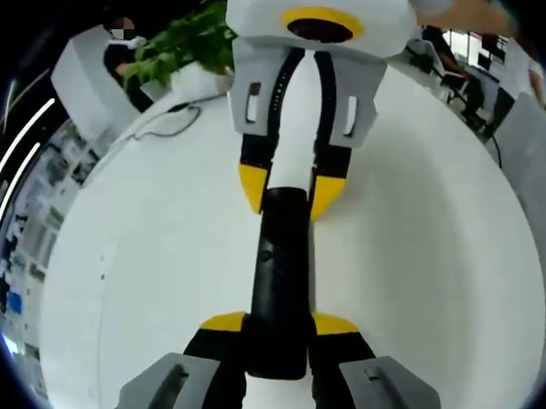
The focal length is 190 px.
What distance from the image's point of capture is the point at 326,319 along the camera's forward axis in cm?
8.8

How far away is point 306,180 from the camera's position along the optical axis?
7.86 inches

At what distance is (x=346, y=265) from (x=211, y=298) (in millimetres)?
115

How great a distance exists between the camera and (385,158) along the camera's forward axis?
0.633 feet

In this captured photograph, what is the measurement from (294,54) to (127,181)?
0.41 meters

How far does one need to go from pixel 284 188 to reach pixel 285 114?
195 mm

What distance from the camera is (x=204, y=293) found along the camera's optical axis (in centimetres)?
15.0

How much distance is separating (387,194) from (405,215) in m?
0.03

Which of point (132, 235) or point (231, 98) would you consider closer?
point (231, 98)

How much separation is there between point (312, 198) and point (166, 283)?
0.535 feet

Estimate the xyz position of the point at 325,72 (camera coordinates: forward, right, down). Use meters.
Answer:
(0.097, 0.031, -0.083)

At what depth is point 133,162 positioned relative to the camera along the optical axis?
38.3 cm

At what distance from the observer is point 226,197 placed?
0.699ft

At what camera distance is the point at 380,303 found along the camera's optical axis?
111 millimetres

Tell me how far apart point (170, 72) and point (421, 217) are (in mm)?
574

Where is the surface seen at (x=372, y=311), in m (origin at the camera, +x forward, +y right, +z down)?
(0.110, 0.071, 0.076)

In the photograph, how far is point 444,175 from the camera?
0.516 ft

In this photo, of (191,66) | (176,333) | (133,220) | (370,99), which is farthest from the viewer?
(191,66)

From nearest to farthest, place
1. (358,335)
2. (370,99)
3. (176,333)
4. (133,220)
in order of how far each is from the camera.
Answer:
1. (358,335)
2. (370,99)
3. (176,333)
4. (133,220)

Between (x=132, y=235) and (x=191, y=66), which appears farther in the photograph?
(x=191, y=66)

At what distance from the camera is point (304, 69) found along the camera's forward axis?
1.554 feet

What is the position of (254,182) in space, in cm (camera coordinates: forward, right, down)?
(14.0, -1.3, -1.6)

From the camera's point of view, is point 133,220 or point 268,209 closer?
point 268,209
